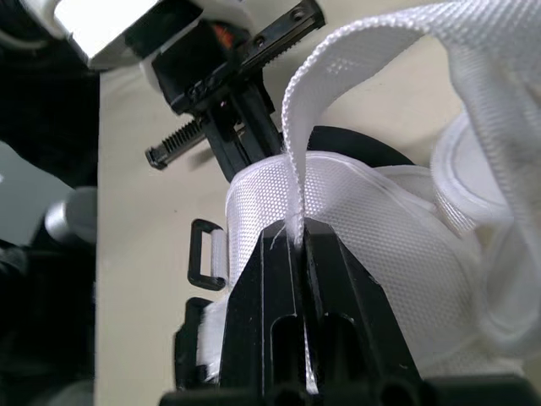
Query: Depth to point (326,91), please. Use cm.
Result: 8.7 centimetres
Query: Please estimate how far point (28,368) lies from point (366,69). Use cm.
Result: 35.8 centimetres
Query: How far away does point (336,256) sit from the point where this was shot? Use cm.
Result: 7.5 centimetres
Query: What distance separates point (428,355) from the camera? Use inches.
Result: 3.8 inches
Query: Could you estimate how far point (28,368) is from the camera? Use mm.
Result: 285 millimetres
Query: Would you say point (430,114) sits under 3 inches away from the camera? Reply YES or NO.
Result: NO
